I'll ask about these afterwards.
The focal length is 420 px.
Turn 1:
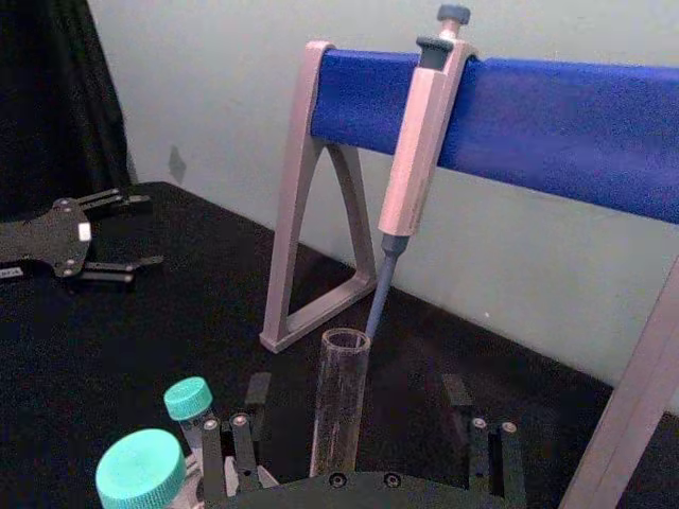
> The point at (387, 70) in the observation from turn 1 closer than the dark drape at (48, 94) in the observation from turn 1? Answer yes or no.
yes
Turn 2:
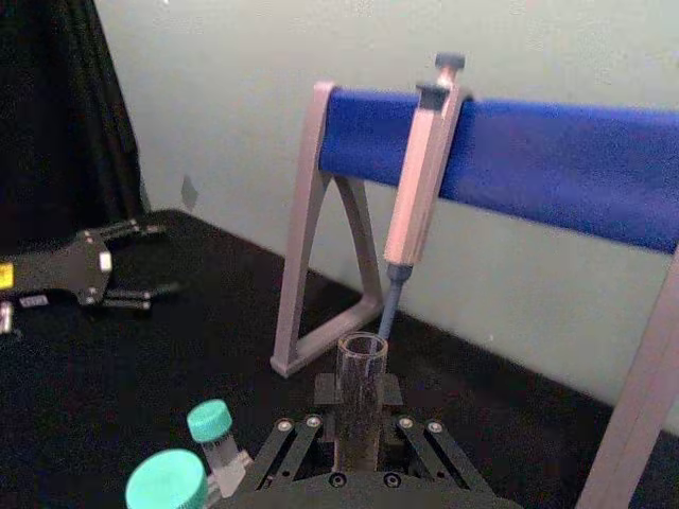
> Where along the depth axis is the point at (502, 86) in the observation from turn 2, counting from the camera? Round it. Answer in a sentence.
It's 36 centimeters away.
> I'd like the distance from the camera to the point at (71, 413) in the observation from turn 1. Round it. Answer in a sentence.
The depth is 35 centimeters.
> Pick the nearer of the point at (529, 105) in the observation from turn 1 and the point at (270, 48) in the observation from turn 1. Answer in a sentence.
The point at (529, 105) in the observation from turn 1 is in front.
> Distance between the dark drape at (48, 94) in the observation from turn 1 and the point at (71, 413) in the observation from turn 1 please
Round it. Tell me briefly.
75 centimeters
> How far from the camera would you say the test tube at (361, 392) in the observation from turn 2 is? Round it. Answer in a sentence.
It's about 14 centimeters away.
